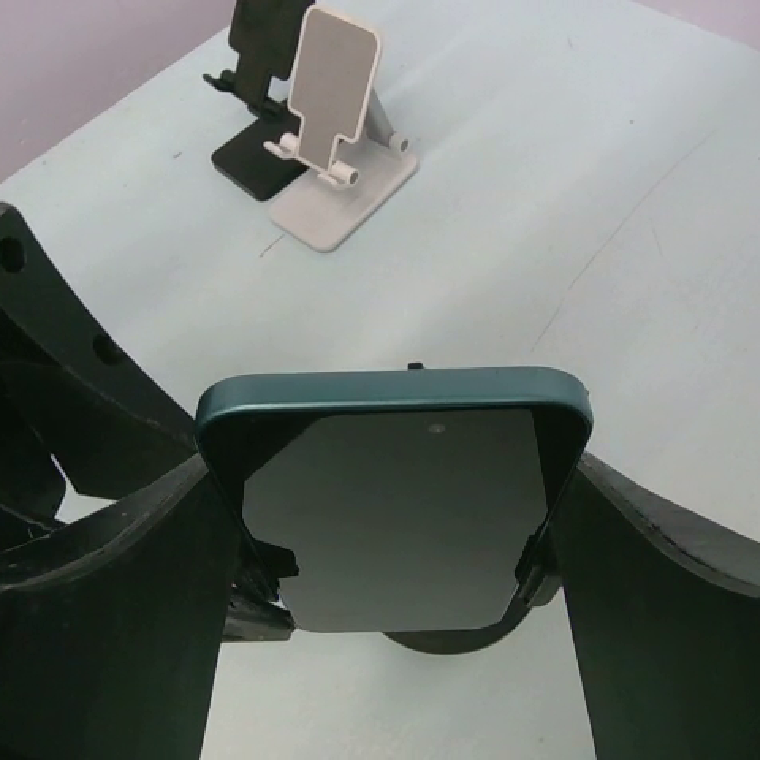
Distance from the claw tips to the teal phone at (395, 491) is estimated at 23 millimetres.
